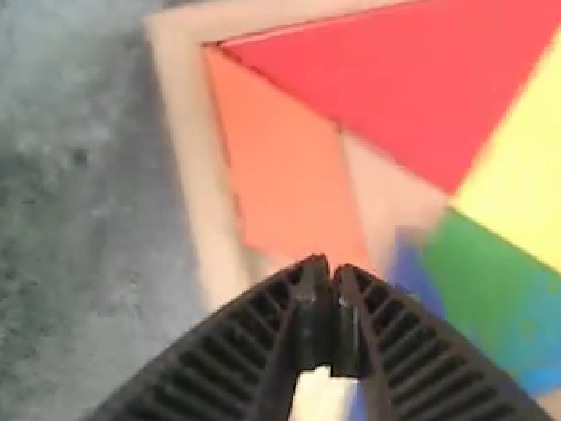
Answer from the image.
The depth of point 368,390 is 4 inches.
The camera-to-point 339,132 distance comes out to 7 inches.
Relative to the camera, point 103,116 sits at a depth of 7 inches.
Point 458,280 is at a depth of 7 inches.
